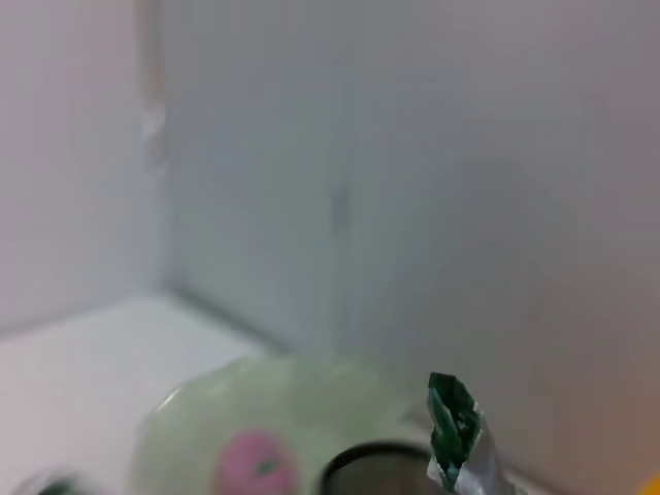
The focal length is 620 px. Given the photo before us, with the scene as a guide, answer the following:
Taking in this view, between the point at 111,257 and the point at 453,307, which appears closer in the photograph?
the point at 453,307

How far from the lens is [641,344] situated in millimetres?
412

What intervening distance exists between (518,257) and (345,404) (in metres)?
0.218

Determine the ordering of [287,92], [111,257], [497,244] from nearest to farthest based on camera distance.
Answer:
[497,244]
[287,92]
[111,257]

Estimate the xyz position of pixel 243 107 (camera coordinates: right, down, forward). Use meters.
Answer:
(-0.106, -0.161, 0.711)

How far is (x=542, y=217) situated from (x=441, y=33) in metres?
0.159

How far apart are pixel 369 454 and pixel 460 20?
1.023 ft

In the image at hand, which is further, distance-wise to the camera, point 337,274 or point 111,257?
point 111,257

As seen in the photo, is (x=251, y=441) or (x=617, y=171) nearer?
(x=617, y=171)

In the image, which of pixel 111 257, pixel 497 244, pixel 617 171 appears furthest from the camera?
pixel 111 257

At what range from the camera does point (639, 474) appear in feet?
1.426

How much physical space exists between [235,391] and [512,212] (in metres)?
0.295

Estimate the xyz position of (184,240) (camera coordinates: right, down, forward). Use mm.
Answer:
(-222, -12, 909)

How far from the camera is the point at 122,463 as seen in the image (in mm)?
554

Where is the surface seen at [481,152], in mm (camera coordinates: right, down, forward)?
(109, -73, 473)

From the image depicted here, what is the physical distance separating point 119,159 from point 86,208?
8.1 cm

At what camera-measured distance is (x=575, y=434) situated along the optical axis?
46.6cm

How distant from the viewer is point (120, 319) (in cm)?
84.4

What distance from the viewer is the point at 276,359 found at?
1.945ft

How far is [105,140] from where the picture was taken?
846mm

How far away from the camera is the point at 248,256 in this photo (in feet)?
2.539

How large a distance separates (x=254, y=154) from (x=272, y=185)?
0.046 meters

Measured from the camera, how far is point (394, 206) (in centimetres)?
55.6
